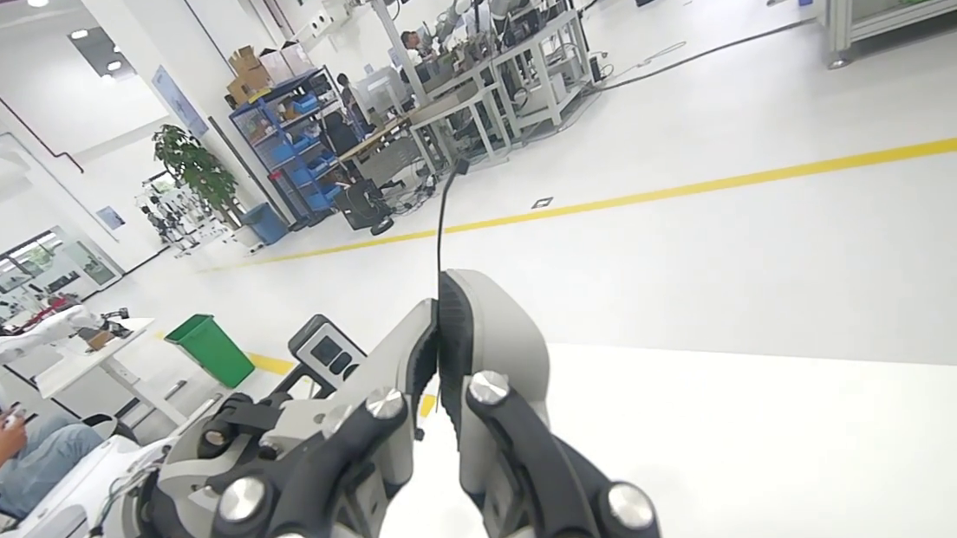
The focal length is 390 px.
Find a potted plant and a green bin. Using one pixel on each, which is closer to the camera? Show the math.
Potted plant: at (180, 152), depth ≈ 470.3 cm
Green bin: at (199, 335), depth ≈ 228.5 cm
Depths: 228.5 < 470.3
Closer: green bin
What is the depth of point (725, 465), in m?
0.352
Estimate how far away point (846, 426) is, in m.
0.336
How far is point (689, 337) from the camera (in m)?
1.301
